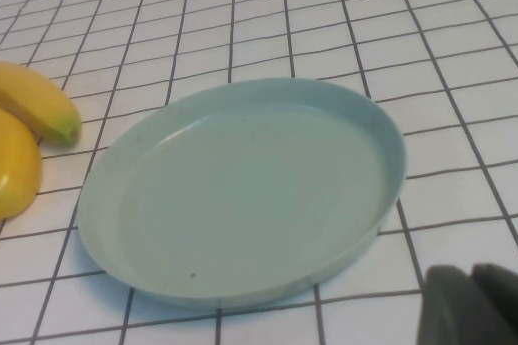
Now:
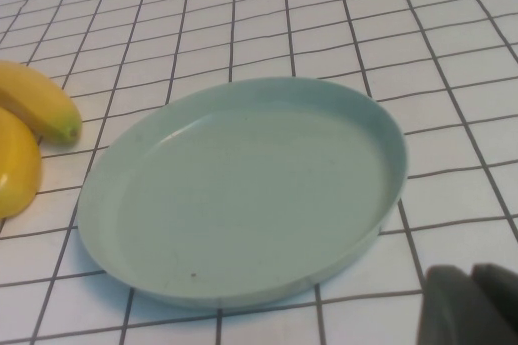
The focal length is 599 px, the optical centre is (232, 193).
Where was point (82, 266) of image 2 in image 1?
[82, 266]
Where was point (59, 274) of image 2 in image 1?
[59, 274]
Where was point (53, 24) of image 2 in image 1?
[53, 25]
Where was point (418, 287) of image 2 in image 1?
[417, 287]
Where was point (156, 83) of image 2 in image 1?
[156, 84]
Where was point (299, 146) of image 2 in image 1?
[298, 147]
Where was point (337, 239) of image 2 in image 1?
[336, 239]
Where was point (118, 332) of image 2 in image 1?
[118, 332]
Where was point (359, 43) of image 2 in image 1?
[358, 44]
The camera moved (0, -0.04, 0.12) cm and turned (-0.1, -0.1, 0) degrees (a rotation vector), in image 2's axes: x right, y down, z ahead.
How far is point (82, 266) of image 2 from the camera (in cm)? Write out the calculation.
Same point in image 1: (82, 266)
Lens distortion: small
Corrected for the turn = (82, 266) rotated by (0.1, 0.1, 0) degrees = (83, 265)
Shift in x = 83 - 82 = 1 px, too small to triangulate
Depth by eye ≈ 32.8 cm
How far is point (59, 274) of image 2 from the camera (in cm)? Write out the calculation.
Same point in image 1: (59, 274)
Lens distortion: small
Corrected for the turn = (59, 274) rotated by (0.1, 0.1, 0) degrees = (60, 273)
Shift in x = 60 - 59 = 1 px, too small to triangulate
Depth by eye ≈ 32.7 cm
